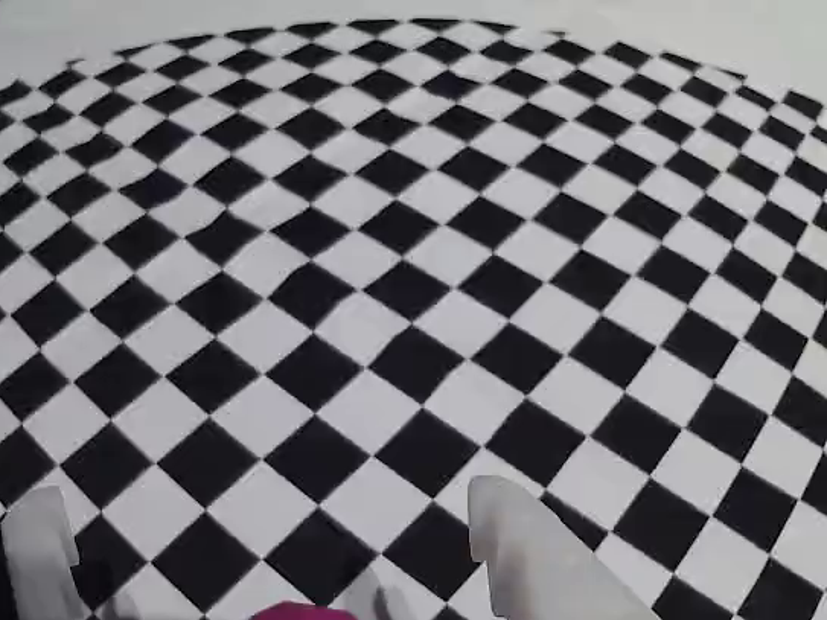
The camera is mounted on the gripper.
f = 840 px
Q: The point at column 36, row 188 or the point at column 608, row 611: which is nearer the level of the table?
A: point at column 36, row 188
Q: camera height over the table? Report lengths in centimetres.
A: 18.2
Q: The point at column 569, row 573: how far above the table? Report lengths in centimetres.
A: 9.7
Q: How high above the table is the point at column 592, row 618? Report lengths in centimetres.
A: 10.1
